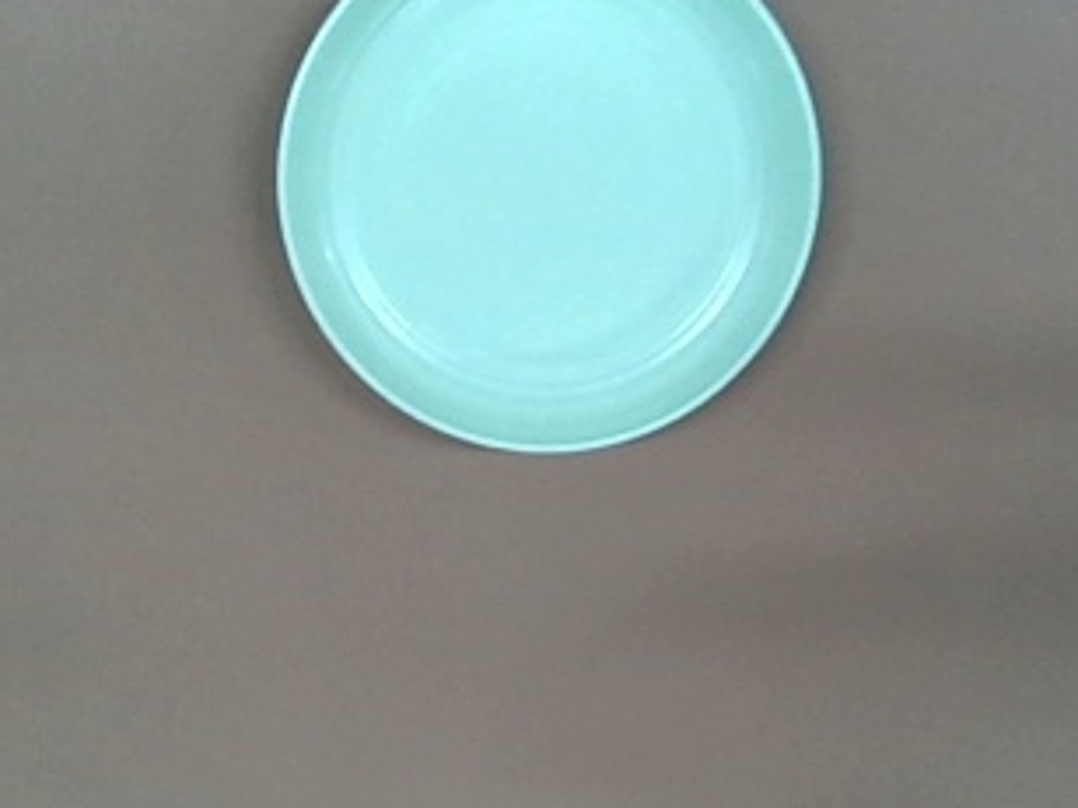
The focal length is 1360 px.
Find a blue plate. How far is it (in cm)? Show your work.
Location: (554, 173)
Endpoints: (281, 176), (817, 176)
Apparent size = 817 − 281 = 536 px
Physical size ≈ 19.7 cm
Distance from the camera = focal length × physical size / apparent size = 1360 × 19.7 / 536 = 50.0 cm
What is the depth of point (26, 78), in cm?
50.1
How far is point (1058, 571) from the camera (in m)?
0.581
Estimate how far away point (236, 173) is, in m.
0.515
